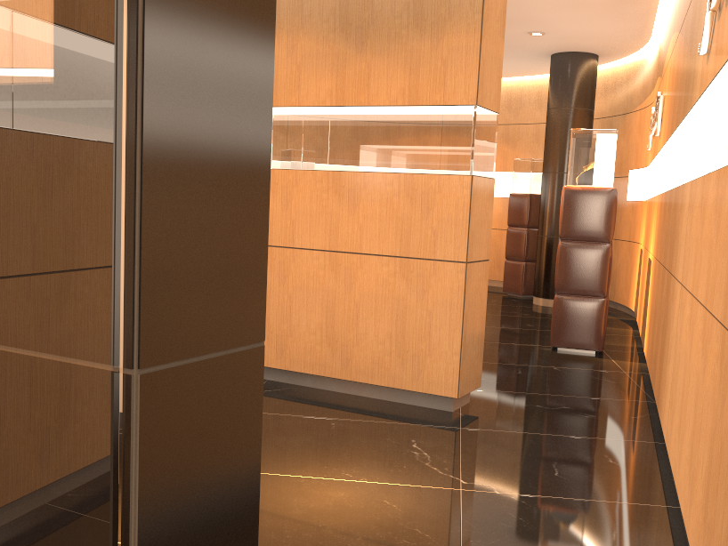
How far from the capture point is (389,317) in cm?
495

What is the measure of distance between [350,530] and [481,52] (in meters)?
2.85

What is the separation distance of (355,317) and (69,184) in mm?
3836

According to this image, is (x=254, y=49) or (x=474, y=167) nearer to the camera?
(x=254, y=49)

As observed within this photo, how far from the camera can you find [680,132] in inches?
193

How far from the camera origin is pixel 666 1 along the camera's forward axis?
7.73 meters

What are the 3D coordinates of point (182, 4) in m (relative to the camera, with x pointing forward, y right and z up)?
(1.47, -0.33, 0.49)

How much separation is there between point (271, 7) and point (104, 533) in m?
1.11

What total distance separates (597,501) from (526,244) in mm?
8082

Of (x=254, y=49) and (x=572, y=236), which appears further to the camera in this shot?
(x=572, y=236)

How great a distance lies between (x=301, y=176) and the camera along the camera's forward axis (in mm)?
5196

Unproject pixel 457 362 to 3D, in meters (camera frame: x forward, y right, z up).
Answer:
(4.75, 0.56, -0.54)

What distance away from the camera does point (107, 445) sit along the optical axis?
1412 mm

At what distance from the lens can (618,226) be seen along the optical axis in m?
10.5

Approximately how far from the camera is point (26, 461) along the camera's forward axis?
1.22 meters

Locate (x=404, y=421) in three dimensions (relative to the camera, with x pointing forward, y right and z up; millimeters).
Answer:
(4589, 237, -868)

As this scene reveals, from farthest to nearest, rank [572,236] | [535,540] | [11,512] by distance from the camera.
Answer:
[572,236], [535,540], [11,512]

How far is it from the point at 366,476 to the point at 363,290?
1625mm

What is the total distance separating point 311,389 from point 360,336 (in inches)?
20.9

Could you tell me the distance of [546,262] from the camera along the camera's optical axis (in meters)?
10.4

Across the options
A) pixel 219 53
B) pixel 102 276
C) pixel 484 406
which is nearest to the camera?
pixel 102 276

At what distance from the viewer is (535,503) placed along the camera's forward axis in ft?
11.1

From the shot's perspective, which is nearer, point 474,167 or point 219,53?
point 219,53
